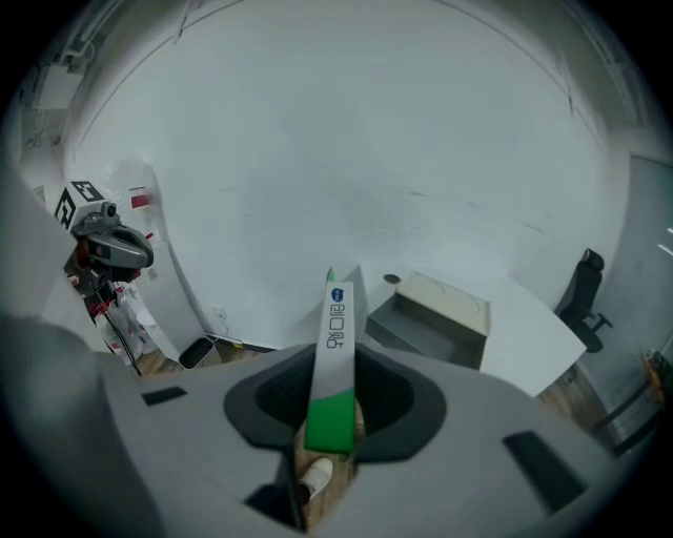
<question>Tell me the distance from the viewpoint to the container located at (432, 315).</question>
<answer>about 294 millimeters</answer>
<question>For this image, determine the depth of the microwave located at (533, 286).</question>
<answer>not in this picture</answer>
